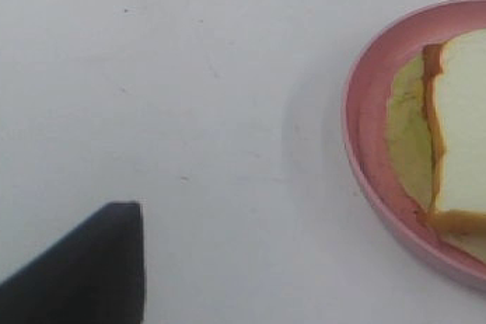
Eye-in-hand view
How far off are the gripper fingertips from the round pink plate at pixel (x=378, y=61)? 33.1 centimetres, roughly.
